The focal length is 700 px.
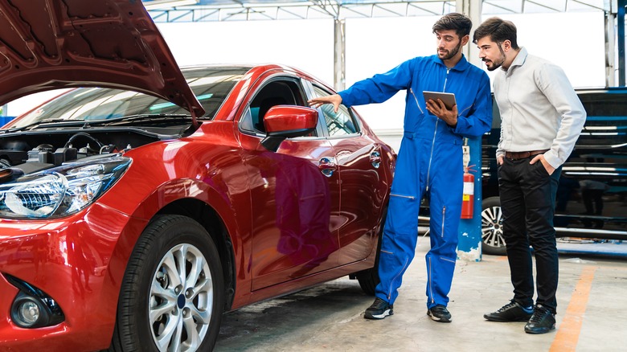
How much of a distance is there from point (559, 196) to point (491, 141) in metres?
0.93

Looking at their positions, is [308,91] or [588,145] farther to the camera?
[588,145]

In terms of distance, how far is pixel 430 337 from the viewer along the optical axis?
148 inches

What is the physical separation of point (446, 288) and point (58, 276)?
8.51 feet

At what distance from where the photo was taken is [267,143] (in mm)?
3363

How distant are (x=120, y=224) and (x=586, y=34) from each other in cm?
1525

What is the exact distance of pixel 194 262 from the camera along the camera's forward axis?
111 inches

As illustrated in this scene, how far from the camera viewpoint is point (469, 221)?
23.1 ft

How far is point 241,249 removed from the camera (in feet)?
10.1

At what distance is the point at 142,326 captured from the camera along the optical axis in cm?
252

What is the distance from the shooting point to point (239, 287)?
3.12 metres

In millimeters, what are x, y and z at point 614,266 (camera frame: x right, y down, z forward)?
(3035, 912, 7016)

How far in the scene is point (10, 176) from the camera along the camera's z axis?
7.98 feet

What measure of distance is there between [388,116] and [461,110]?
39.5 ft

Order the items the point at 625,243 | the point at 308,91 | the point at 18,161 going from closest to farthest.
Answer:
the point at 18,161, the point at 308,91, the point at 625,243

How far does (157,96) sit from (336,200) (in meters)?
1.20

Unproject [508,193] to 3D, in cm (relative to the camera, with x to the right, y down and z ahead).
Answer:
(117, 10, 416)

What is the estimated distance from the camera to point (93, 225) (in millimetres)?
2320

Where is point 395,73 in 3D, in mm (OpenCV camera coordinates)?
(504, -633, 4297)

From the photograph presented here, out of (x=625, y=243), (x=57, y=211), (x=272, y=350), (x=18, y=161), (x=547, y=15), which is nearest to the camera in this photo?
(x=57, y=211)

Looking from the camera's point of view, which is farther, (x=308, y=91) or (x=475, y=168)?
(x=475, y=168)

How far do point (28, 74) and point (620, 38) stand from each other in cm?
938

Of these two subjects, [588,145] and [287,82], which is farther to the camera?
[588,145]
